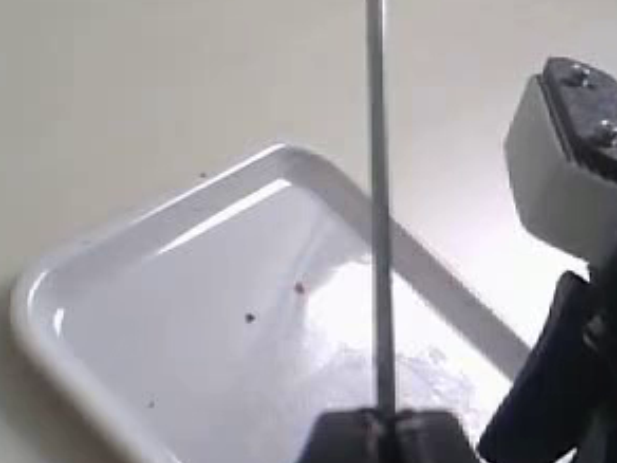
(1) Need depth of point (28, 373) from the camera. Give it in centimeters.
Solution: 33.1 centimeters
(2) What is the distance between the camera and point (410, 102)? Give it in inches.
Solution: 22.4 inches
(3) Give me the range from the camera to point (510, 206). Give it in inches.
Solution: 21.7 inches
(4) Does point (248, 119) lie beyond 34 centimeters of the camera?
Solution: Yes
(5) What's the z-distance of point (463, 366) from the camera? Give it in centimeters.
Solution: 43.8 centimeters
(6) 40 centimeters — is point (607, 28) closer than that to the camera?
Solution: No
